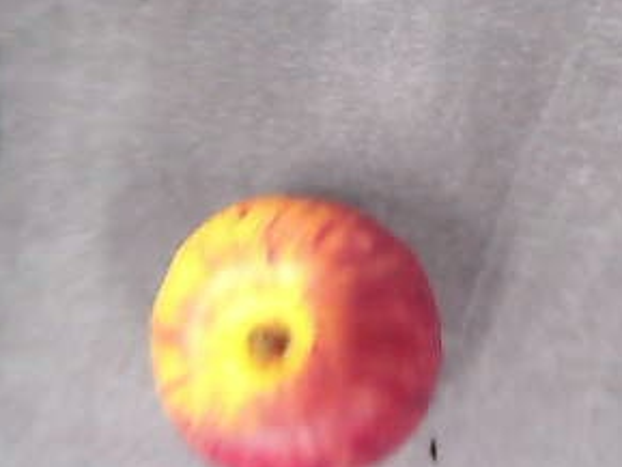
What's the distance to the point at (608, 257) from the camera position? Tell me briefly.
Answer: 0.274 metres or so.
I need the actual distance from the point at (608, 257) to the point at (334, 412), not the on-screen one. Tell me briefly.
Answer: Looks like 0.103 metres.
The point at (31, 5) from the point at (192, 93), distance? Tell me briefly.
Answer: Close to 0.061 metres.
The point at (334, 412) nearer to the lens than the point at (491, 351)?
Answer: Yes
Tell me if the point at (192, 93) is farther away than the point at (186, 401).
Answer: Yes
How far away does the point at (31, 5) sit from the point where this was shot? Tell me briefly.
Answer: Approximately 0.320 metres.
